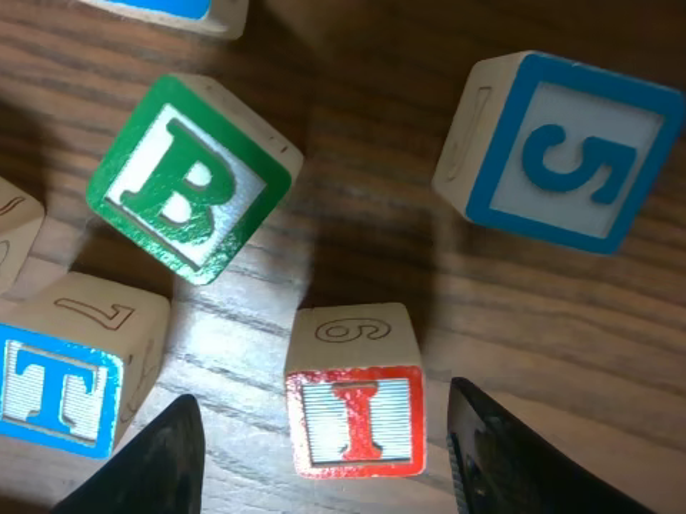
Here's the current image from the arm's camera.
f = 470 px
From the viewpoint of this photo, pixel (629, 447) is 14.1 centimetres away.
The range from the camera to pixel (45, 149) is 11.0 centimetres.
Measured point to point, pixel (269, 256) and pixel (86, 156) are 5.2 centimetres apart.
